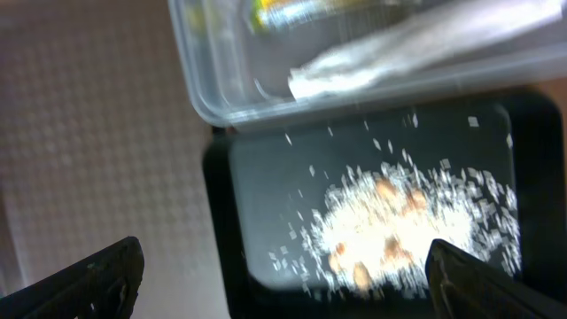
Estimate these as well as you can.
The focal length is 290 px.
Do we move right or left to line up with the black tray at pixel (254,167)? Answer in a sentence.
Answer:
The side of the gripper that the black tray at pixel (254,167) is on is the left.
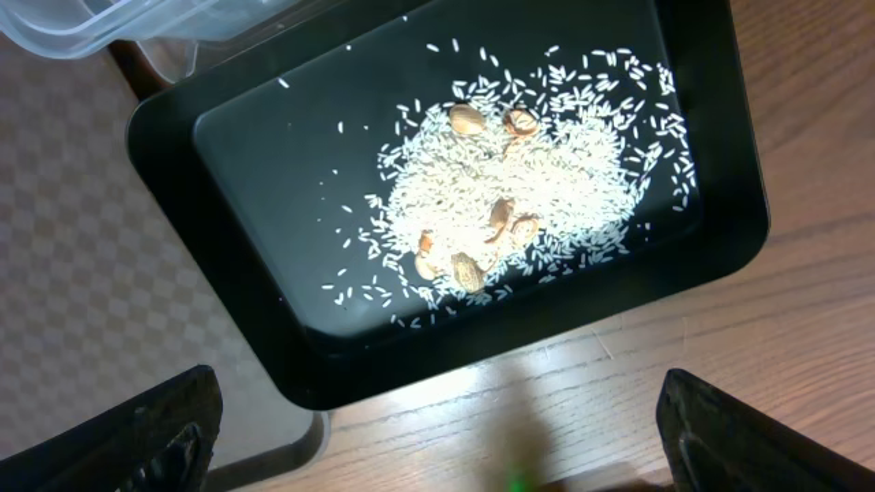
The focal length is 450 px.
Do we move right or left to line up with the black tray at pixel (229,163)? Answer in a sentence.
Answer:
The side of the gripper that the black tray at pixel (229,163) is on is the left.
